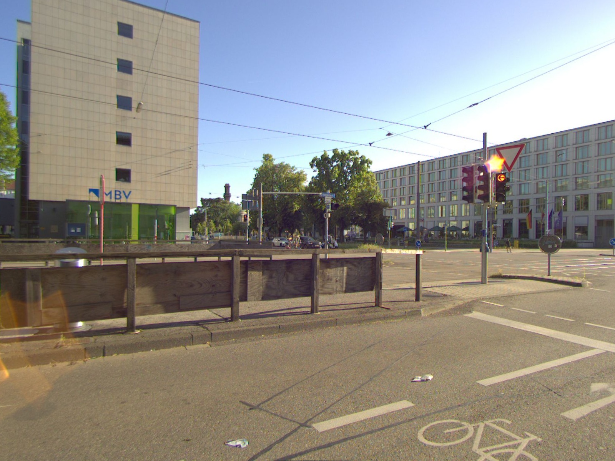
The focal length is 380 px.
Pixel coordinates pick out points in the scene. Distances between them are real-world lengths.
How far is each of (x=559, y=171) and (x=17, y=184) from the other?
91877 mm

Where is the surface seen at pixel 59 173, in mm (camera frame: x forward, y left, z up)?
(33528, 21783, 4776)

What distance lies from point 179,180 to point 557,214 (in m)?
69.2

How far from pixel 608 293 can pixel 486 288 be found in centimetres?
306

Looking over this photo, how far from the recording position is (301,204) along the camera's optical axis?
7447 cm

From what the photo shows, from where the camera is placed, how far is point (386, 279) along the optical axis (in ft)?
39.1

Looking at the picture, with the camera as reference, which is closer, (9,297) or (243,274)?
(9,297)

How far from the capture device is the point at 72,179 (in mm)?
34008

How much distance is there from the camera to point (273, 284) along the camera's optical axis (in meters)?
6.16

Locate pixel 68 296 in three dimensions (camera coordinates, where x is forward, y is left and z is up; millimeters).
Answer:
(4766, 2984, -794)

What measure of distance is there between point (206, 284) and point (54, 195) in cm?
3476

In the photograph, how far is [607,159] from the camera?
7042 centimetres

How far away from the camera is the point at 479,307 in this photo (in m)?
7.67

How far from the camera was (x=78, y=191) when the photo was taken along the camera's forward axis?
34277 mm

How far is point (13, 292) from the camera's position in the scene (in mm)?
4517

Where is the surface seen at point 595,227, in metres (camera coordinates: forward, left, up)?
(71.66, -55.15, 0.51)

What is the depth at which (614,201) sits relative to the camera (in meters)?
69.0

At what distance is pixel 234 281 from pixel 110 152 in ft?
116

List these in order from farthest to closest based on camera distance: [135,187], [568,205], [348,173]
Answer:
[568,205], [348,173], [135,187]

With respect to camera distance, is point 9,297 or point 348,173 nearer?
point 9,297

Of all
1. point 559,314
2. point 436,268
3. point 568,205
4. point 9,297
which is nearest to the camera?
point 9,297

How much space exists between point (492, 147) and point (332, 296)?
662 cm

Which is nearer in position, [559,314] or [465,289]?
[559,314]
